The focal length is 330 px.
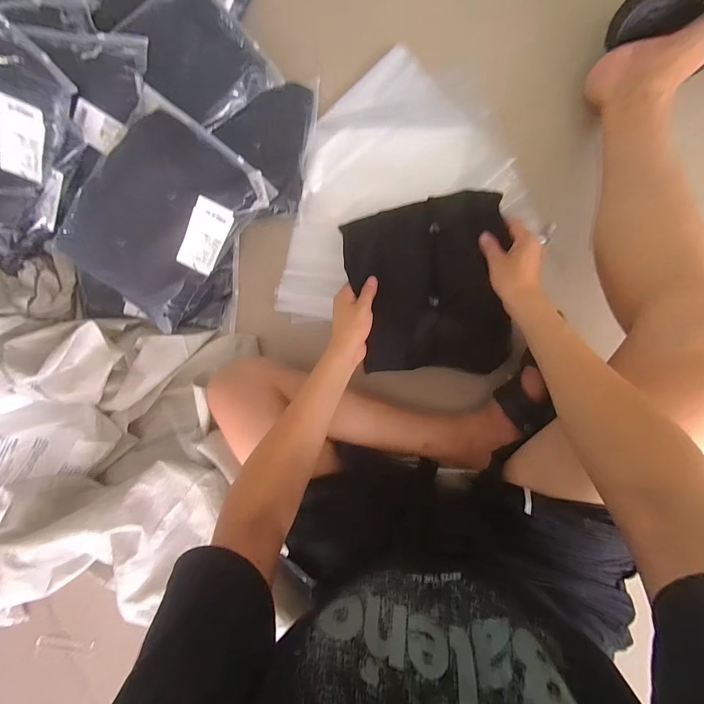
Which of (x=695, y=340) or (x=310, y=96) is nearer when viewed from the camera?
(x=695, y=340)

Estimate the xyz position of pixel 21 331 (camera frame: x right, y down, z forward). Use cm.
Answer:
(-64.5, -3.9, 63.8)

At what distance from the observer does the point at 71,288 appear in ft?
2.338

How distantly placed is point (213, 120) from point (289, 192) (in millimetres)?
202

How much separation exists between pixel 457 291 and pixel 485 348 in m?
0.105

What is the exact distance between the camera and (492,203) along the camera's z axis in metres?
0.534

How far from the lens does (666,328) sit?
38.5cm

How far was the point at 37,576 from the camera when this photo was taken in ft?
2.263

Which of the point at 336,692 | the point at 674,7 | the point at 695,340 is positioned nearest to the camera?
the point at 336,692

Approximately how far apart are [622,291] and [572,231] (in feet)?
0.632

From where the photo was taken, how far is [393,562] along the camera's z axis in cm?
48.0

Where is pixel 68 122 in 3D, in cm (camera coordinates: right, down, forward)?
(-51.4, -41.7, 59.4)

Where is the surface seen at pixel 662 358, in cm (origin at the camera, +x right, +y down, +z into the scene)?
(35.7, 0.8, 37.6)

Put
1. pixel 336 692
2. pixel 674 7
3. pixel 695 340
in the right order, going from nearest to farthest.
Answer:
pixel 336 692 → pixel 695 340 → pixel 674 7

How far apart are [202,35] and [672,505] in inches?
39.11

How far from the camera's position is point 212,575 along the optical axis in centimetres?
32.2

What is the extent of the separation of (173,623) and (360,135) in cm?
76.9

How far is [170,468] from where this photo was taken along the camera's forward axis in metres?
0.650

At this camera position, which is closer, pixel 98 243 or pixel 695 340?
pixel 695 340

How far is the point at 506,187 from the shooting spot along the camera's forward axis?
1.948 ft

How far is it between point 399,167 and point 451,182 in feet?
0.346

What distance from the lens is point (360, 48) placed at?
2.392 ft

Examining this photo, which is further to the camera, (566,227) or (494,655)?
(566,227)
